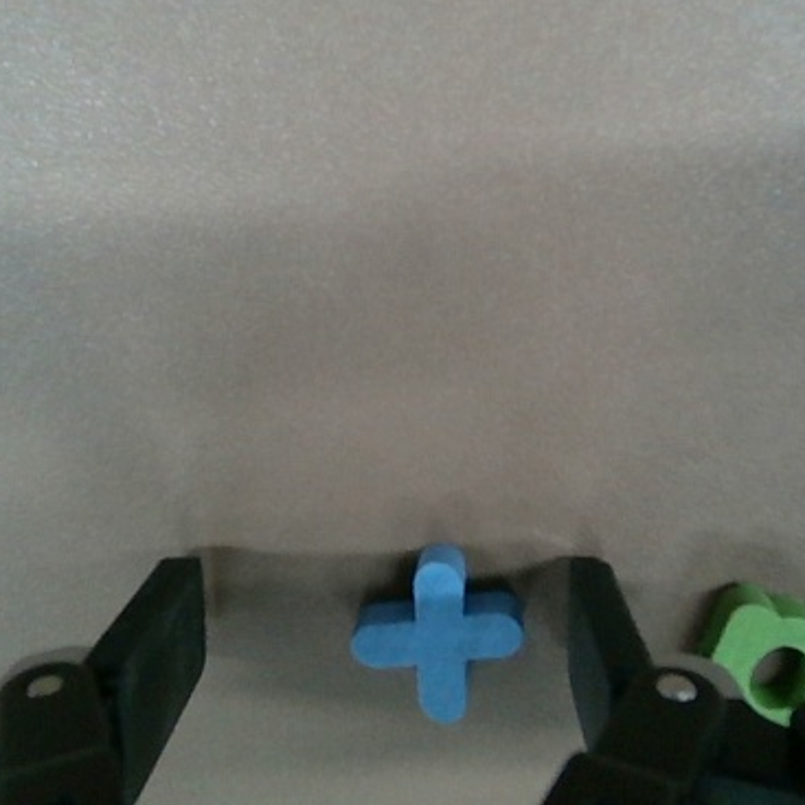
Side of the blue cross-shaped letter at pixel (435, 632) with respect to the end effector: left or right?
Right!
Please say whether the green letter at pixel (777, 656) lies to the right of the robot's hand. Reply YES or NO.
YES.
